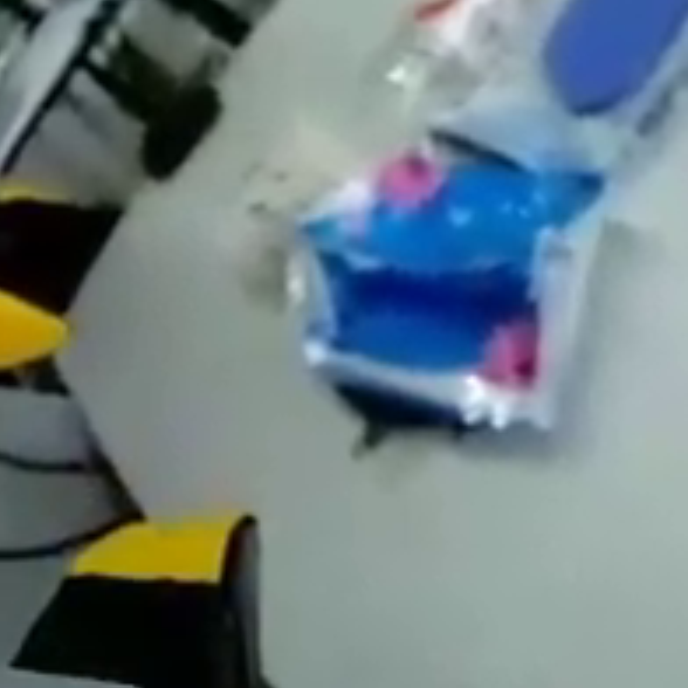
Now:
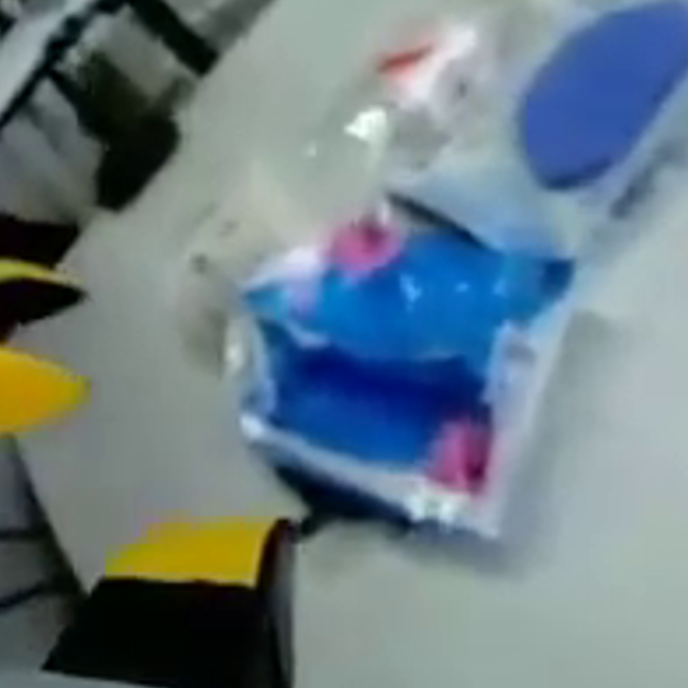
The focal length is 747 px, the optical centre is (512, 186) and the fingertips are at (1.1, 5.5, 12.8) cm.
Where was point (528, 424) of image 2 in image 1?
[571, 321]
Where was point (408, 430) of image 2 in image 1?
[462, 335]
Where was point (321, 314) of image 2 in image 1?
[375, 240]
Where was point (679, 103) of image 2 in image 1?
out of view
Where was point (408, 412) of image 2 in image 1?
[462, 319]
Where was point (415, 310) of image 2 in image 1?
[463, 229]
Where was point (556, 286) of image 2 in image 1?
[589, 194]
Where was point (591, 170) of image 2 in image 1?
[616, 96]
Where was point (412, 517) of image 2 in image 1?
[467, 420]
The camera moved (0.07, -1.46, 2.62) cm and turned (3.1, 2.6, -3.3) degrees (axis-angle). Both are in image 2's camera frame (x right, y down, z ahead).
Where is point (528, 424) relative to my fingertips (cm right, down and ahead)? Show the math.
In image 1: (571, 321)
Lens distortion: too large to triangulate
Depth by eye ≈ 23.2 cm
Right of the camera ≈ 0.5 cm
Down from the camera ≈ 7.7 cm
Offset = (right, down, depth) − fingertips = (0.5, 7.7, 23.2) − (1.1, 5.5, 12.8) = (-0.6, 2.2, 10.4) cm
Between the fingers? no
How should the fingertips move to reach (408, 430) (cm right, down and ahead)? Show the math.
In image 1: (462, 335)
Lens distortion: too large to triangulate
Depth by eye ≈ 25.5 cm
Right of the camera ≈ -3.7 cm
Down from the camera ≈ 8.7 cm
Offset = (right, down, depth) − fingertips = (-3.7, 8.7, 25.5) − (1.1, 5.5, 12.8) = (-4.8, 3.2, 12.7) cm
Between the fingers? no
